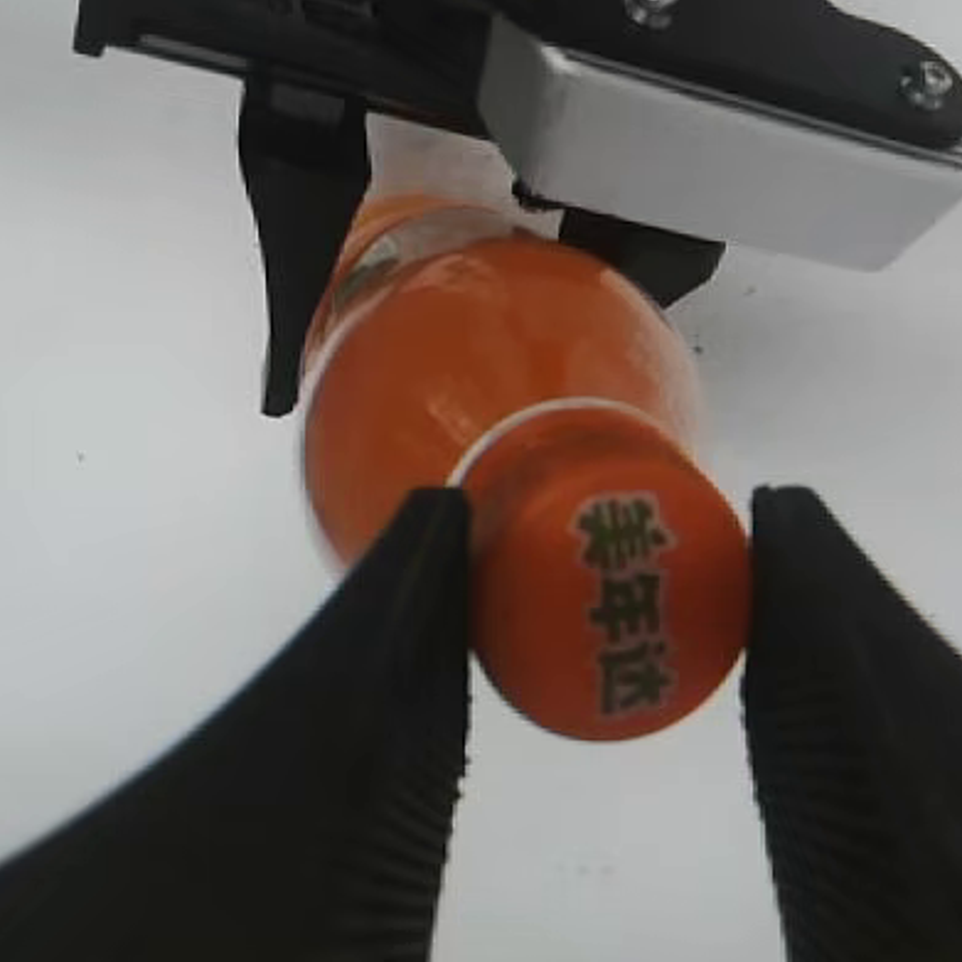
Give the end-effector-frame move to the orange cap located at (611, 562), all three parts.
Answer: 0.0cm left, 0.3cm up, 0.1cm back.
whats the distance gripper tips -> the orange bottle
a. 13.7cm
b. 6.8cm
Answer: b. 6.8cm
